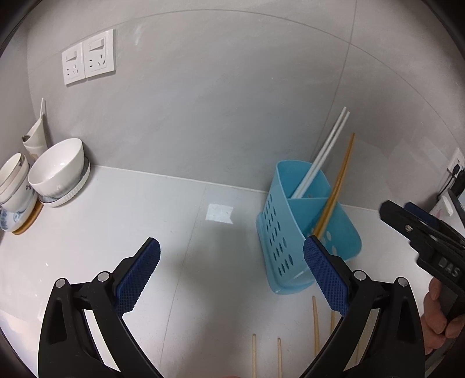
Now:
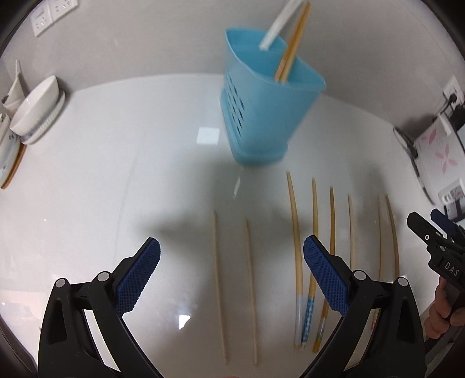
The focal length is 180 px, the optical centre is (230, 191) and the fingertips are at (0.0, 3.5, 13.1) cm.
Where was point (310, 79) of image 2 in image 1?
[348, 239]
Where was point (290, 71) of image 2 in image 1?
[328, 223]
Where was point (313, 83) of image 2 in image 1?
[351, 246]
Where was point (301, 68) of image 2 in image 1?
[339, 221]
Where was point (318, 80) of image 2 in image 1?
[356, 241]
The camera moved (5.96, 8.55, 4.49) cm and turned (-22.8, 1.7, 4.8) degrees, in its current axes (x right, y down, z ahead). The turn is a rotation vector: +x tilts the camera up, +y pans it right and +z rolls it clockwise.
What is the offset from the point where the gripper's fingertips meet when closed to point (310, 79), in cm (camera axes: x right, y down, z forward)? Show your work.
Match in image 1: (348, 239)
Lens distortion: too large to triangulate
Depth by eye ≈ 15.3 cm
Right of the camera ≈ 8.7 cm
Down from the camera ≈ -12.2 cm
From the fingertips = (right, down, depth) − fingertips = (8.7, -12.2, 15.3) − (0.0, 3.5, 13.1) = (8.7, -15.7, 2.2) cm
Would closing now pinch that exact spot? no
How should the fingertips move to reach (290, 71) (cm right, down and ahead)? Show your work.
Match in image 1: (328, 223)
Lens distortion: too large to triangulate
Depth by eye ≈ 18.2 cm
Right of the camera ≈ 7.6 cm
Down from the camera ≈ -15.3 cm
From the fingertips = (right, down, depth) − fingertips = (7.6, -15.3, 18.2) − (0.0, 3.5, 13.1) = (7.6, -18.8, 5.1) cm
Would closing now pinch that exact spot? no
